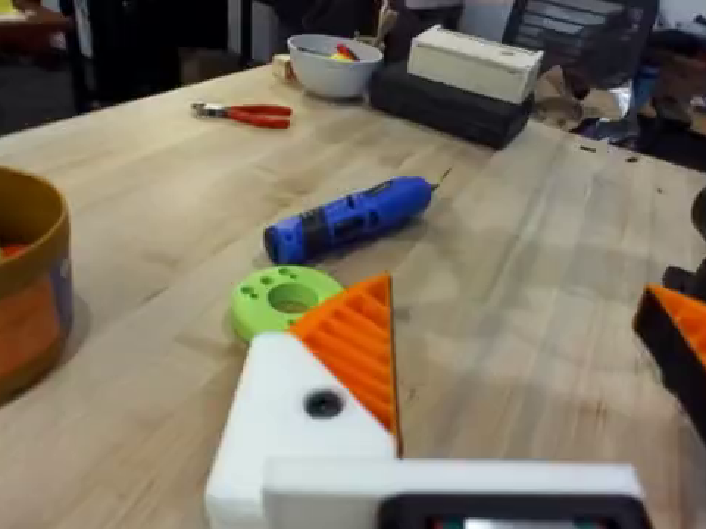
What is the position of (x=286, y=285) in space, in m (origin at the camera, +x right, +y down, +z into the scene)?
(-0.052, 0.017, 0.425)

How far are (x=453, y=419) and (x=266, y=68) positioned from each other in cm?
79.1

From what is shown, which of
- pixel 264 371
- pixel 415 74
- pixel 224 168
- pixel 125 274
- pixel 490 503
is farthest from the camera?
pixel 415 74

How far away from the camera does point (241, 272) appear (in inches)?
18.24

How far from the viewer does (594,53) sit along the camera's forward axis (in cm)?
160.1

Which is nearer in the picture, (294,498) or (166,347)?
(294,498)

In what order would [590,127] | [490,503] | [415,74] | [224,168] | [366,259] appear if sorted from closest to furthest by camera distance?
[490,503] → [366,259] → [224,168] → [415,74] → [590,127]

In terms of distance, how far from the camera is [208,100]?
797 mm

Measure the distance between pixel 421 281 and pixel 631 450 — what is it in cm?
21.6

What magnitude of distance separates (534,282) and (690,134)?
53.73 inches

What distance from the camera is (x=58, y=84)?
3.249m

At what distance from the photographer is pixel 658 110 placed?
1517mm

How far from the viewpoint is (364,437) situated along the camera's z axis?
0.104 m

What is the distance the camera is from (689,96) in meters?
1.628

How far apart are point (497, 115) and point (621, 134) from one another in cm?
91.0

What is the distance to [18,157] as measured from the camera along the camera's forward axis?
1.896 ft

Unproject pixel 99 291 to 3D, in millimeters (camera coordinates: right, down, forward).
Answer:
(-192, 21, 422)

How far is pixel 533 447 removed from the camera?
348 millimetres

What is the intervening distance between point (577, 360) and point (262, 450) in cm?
38.1

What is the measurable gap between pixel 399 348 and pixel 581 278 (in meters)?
0.236

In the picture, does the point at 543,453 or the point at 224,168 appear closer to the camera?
the point at 543,453

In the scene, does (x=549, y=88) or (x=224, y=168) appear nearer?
(x=224, y=168)

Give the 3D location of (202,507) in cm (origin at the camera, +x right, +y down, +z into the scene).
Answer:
(-7.9, 12.9, 28.9)
